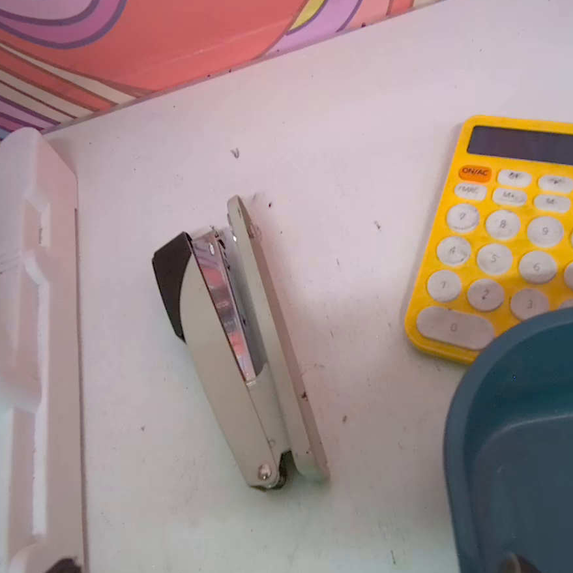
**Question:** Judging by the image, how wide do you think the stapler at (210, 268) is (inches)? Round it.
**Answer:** 2in.

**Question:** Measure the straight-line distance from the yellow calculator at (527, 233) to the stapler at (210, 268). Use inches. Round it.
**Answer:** 6in.

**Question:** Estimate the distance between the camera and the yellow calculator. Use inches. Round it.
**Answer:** 9in.

